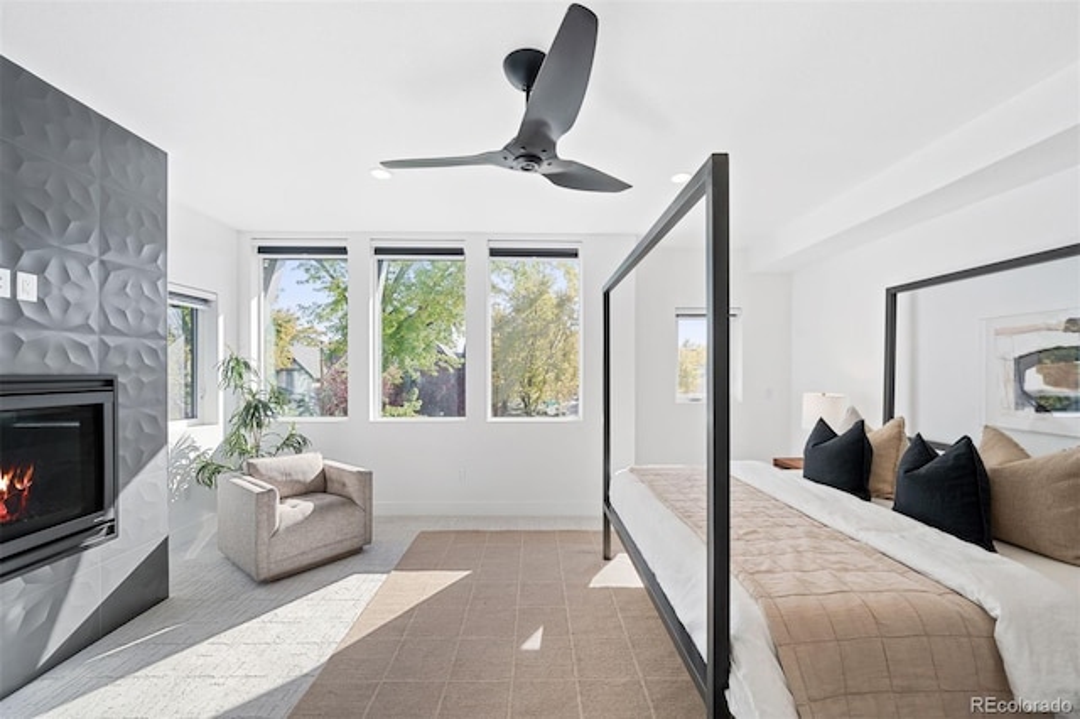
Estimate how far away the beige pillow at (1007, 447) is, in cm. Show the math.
Edges: (979, 453), (1029, 453)
Real size ≈ 22.5 cm
Apparent size = 1029 − 979 = 50 px
Focal length ≈ 510 px
Depth = focal length × real size / apparent size = 510 × 22.5 / 50 = 229.5 cm
